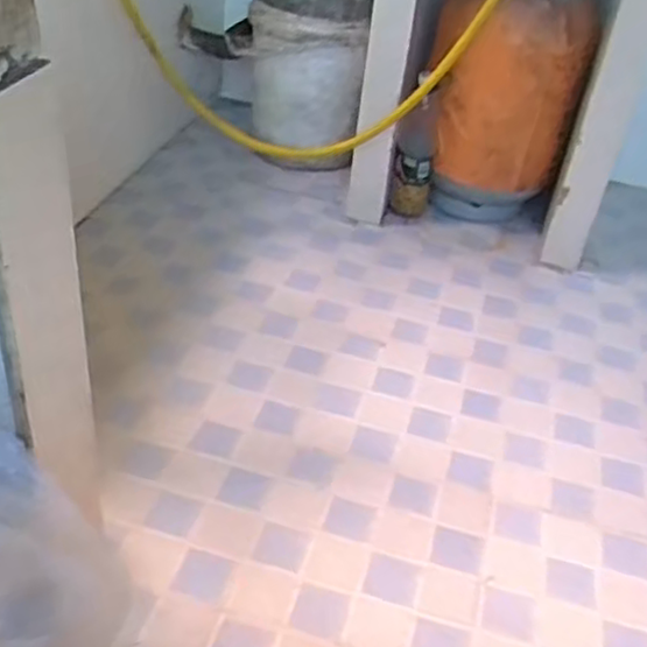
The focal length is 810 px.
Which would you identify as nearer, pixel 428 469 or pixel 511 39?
pixel 428 469

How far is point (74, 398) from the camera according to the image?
605mm

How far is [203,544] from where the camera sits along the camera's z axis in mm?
1046

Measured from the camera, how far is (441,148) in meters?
1.637

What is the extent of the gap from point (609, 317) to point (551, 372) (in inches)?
8.06

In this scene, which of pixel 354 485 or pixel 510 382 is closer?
pixel 354 485

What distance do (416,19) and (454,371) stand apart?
0.629 meters

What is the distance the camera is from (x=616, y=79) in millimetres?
1328

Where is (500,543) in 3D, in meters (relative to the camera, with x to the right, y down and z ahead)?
(0.231, 0.287, 1.066)

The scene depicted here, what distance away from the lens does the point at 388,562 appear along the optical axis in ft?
3.433

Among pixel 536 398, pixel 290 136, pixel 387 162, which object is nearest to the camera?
pixel 536 398

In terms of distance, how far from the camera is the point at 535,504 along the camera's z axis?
112.4cm

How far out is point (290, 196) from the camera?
1.716m

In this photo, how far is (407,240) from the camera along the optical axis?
1.628m

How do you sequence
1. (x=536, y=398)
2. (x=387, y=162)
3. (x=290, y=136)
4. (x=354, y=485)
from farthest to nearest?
(x=290, y=136) > (x=387, y=162) > (x=536, y=398) > (x=354, y=485)

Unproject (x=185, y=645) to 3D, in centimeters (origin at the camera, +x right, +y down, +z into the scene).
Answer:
(-15.7, 36.8, 94.6)

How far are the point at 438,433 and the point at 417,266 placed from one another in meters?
0.413

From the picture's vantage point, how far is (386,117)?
1.520 meters

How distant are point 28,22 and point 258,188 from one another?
1.297 m

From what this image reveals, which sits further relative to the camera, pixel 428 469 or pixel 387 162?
pixel 387 162

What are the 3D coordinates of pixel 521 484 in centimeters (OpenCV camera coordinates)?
(28.1, 22.7, 115.4)

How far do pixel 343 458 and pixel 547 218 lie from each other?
0.702 metres

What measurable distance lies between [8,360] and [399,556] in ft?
2.174
